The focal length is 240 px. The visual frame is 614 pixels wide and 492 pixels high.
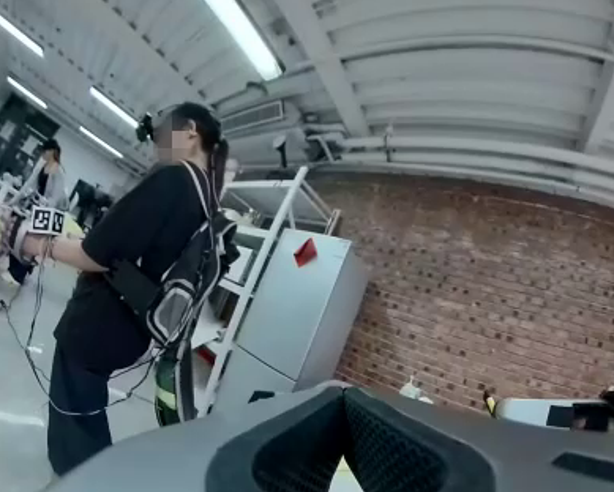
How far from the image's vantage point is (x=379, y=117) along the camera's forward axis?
2.083m

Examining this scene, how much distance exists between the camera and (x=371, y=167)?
7.471 ft

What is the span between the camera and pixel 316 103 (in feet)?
7.372

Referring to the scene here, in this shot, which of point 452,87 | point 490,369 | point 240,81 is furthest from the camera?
point 240,81

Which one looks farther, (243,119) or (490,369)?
(243,119)

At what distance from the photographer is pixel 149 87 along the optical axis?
280.2 centimetres

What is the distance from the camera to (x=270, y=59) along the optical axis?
1.503 metres

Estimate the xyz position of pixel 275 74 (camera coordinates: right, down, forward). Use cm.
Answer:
(-26.2, -127.3, 162.0)

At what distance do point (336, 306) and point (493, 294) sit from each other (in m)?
1.093

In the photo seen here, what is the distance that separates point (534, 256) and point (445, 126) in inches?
51.82

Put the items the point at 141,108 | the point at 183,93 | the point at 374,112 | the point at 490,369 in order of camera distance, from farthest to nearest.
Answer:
the point at 141,108 > the point at 183,93 > the point at 374,112 > the point at 490,369

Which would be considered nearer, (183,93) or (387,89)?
(387,89)

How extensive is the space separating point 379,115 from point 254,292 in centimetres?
190.8

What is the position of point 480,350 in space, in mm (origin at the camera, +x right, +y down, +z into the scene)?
(1117, 672, 1211)

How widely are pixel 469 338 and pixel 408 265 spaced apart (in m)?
0.700

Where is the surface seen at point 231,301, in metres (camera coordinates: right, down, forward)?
(-0.790, 0.565, 2.403)

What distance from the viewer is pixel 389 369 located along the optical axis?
1.463 metres

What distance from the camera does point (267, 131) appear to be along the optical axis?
252.7 centimetres

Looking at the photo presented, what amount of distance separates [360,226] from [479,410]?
1.705m

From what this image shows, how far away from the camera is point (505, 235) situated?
141.9cm

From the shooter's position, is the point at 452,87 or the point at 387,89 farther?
the point at 387,89

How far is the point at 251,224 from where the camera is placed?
2.047 meters

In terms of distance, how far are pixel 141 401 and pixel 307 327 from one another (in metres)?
1.341
